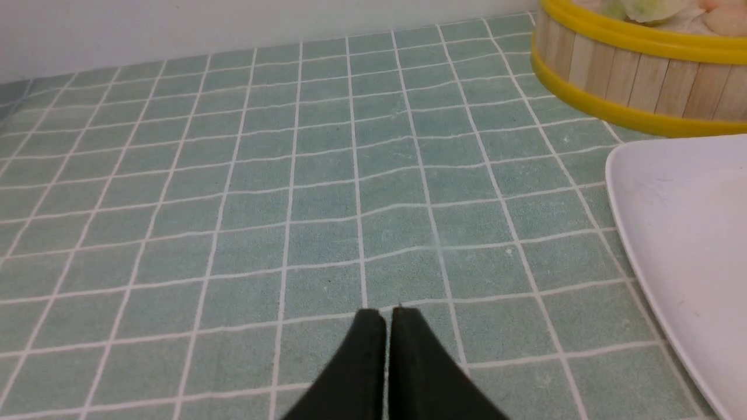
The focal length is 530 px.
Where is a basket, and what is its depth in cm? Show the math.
Pixel: (630, 76)
Endpoints: (629, 128), (651, 27)
Size in pixels = √((651 − 629)² + (128 − 27)²) = 103 px
Actual size ≈ 7.1 cm
Depth = focal length × actual size ÷ size in pixels = 530 × 7.1 ÷ 103 = 36.5 cm
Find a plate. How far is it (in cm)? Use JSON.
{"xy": [688, 233], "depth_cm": 30.1}
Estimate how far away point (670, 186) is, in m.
0.326
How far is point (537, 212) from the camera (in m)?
0.334
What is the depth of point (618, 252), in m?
0.303
